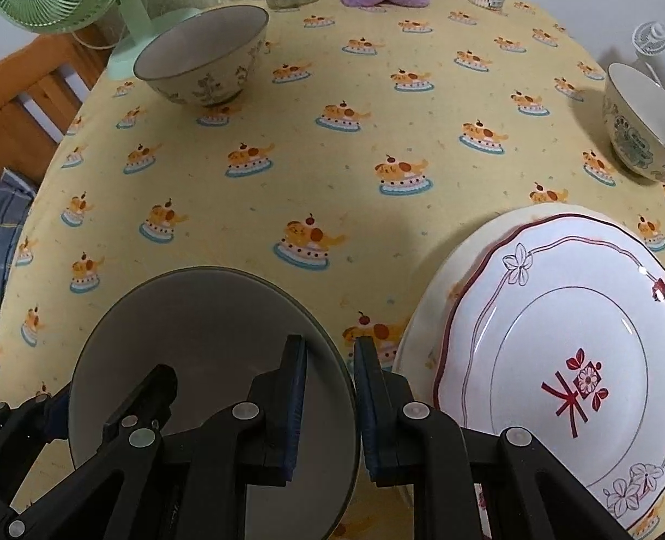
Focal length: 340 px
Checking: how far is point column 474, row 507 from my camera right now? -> 4.7 cm.
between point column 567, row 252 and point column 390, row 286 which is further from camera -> Point column 390, row 286.
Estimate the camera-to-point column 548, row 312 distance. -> 15.1 cm.
